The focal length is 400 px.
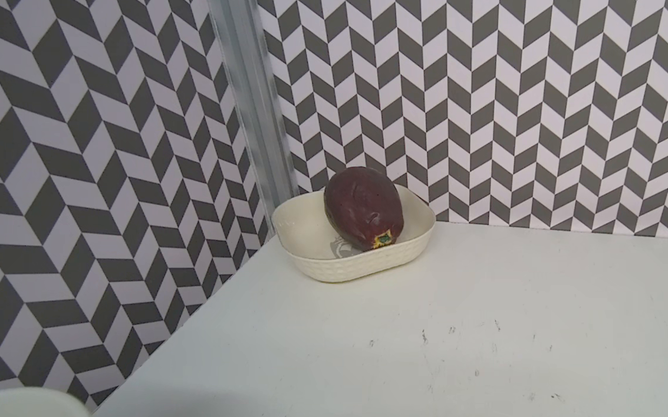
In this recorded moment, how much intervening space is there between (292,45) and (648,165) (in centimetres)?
42.7

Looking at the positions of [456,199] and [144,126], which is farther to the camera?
[456,199]

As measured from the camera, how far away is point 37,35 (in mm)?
341

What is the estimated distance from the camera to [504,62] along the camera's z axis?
405 millimetres

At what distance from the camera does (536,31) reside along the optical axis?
38.0 cm

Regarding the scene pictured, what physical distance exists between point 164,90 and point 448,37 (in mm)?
285

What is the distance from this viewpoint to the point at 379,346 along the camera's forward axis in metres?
0.299

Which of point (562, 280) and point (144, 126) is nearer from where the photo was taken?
point (562, 280)

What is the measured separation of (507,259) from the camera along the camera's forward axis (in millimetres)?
364

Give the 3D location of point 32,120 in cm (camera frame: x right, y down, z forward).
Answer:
(-20.0, -5.5, 34.0)

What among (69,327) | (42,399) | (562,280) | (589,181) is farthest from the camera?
(589,181)

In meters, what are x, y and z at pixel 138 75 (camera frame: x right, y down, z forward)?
(-0.163, -0.108, 0.411)

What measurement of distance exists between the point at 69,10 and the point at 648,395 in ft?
1.596

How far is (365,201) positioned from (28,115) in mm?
253

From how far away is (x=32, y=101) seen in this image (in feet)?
1.116

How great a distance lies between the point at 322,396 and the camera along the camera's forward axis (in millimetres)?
270

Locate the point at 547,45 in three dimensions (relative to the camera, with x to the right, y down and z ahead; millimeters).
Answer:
(221, -160, 381)

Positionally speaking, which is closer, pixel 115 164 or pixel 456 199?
pixel 115 164

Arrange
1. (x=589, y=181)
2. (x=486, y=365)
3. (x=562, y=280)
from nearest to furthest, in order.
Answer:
(x=486, y=365)
(x=562, y=280)
(x=589, y=181)

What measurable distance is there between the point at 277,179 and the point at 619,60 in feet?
1.391

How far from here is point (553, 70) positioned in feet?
1.272

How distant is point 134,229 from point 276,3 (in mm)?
264

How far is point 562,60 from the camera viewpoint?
0.380 meters
